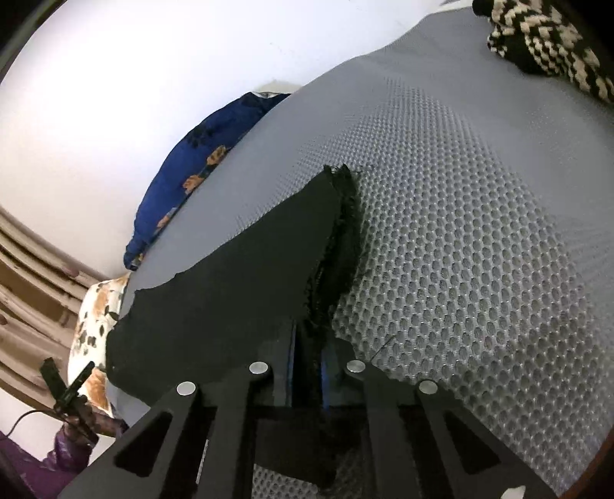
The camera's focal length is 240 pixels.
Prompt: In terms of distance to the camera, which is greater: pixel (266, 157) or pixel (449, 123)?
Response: pixel (266, 157)

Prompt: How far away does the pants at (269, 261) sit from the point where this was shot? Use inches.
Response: 7.3 inches

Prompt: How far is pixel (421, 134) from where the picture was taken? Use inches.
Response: 5.6 inches

